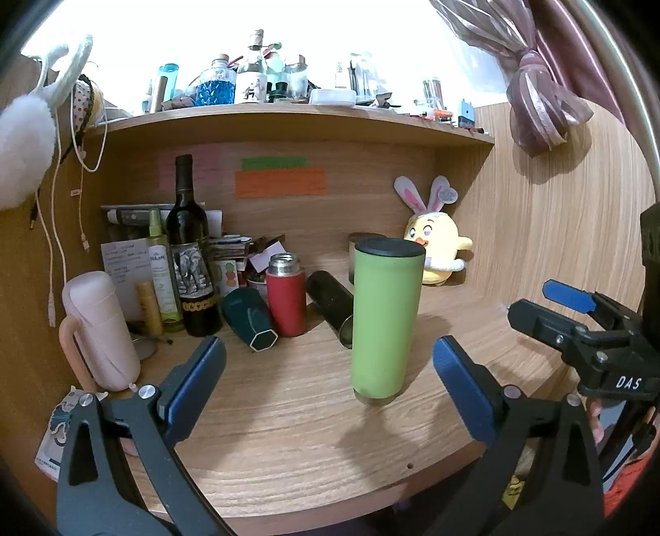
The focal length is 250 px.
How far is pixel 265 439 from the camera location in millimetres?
208

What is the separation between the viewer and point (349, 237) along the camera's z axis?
587mm

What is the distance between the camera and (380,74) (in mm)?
531

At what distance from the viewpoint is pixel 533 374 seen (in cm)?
25.5

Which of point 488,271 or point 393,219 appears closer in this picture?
point 488,271

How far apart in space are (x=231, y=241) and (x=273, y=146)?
23.6cm

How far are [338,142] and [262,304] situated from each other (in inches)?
16.19

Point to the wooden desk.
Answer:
(289,445)

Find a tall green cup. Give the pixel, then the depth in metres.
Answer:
[386,320], 0.217 metres

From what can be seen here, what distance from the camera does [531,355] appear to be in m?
0.296

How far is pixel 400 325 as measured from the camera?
220 millimetres

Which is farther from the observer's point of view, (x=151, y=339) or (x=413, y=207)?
(x=413, y=207)

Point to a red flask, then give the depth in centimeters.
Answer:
(287, 295), 37.1 centimeters

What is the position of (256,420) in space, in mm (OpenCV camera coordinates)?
(-79, 168, 232)

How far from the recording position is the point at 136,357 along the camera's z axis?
26.4 centimetres

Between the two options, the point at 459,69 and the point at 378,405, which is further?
the point at 459,69

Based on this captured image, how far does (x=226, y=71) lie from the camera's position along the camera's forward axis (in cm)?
28.5

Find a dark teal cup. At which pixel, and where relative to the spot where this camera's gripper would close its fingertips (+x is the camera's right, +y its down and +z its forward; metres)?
[248,322], offset (-0.117, 0.045, 0.218)

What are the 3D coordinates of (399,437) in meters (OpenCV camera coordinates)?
(0.071, 0.174, 0.209)

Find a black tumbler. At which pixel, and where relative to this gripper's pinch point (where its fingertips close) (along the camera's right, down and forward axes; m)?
(332, 303), offset (0.006, 0.023, 0.265)

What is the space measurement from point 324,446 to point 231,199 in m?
0.498

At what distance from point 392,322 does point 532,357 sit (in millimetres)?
296

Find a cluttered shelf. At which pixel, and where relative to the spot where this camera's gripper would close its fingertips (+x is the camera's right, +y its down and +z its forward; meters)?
(289, 120), offset (-0.062, -0.264, 0.214)
